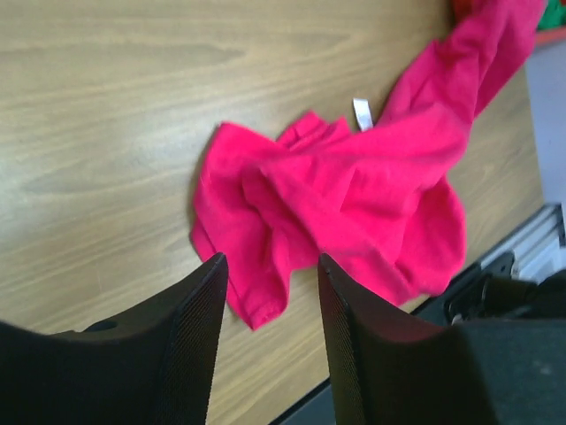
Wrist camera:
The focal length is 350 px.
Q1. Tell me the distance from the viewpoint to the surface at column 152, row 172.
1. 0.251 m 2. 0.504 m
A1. 1

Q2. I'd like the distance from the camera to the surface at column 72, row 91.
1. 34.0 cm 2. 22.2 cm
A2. 2

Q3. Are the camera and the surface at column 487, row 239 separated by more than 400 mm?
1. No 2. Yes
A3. 2

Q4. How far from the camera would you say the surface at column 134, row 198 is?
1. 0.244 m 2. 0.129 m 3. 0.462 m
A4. 1

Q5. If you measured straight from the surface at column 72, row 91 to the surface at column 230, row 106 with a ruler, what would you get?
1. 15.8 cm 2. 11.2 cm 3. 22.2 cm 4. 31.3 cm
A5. 2

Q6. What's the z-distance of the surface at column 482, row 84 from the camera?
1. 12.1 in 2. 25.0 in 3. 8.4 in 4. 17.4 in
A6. 4

